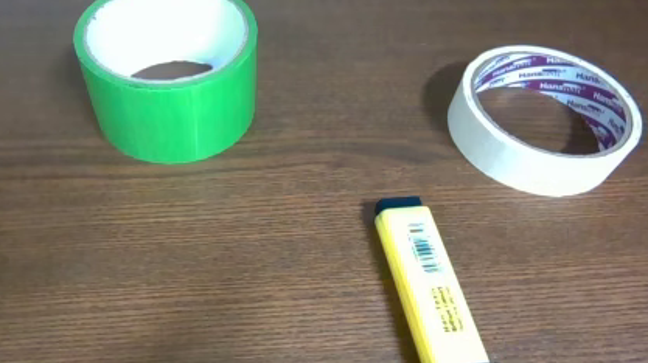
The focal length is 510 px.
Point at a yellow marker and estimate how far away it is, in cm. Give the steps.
Location: (435, 309)
Edges: (415, 342), (472, 322)
Span in the image = √((472 − 415)² + (342 − 322)²) = 60 px
True span ≈ 2.4 cm
Distance from the camera = focal length × true span / span in the image = 510 × 2.4 / 60 = 20.4 cm
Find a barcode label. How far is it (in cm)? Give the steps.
Location: (425, 252)
Edges: (413, 224), (432, 272)
Span in the image = √((432 − 413)² + (272 − 224)²) = 52 px
True span ≈ 2.3 cm
Distance from the camera = focal length × true span / span in the image = 510 × 2.3 / 52 = 22.6 cm
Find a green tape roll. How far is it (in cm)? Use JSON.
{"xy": [162, 22], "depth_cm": 28.1}
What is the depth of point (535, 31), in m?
0.337
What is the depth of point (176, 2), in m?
0.271
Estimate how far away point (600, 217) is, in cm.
24.8
